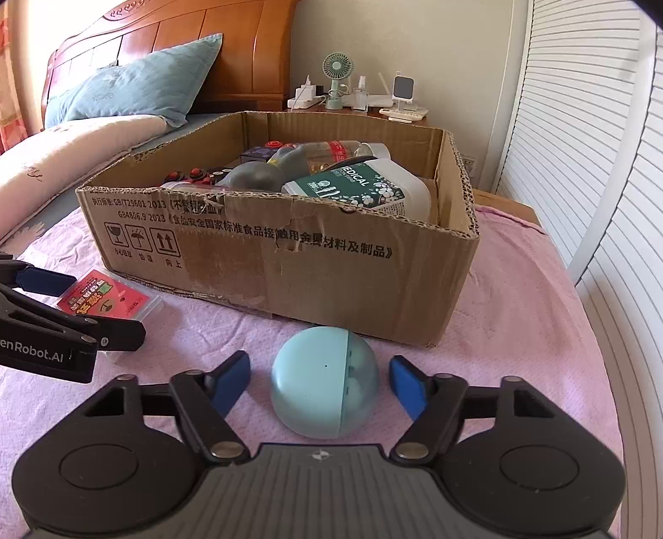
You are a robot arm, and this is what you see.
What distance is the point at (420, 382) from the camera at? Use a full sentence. The camera sees the point at (420, 382) at a depth of 9.9 cm.
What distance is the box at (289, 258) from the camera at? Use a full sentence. The camera sees the box at (289, 258) at a depth of 14.8 cm.
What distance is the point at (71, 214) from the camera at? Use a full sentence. The camera sees the point at (71, 214) at a depth of 29.0 cm.
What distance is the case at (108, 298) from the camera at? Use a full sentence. The camera sees the case at (108, 298) at a depth of 17.3 cm.
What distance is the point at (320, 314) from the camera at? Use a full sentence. The camera sees the point at (320, 314) at a depth of 16.7 cm.
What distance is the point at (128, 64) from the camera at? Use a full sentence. The camera sees the point at (128, 64) at a depth of 83.8 cm.
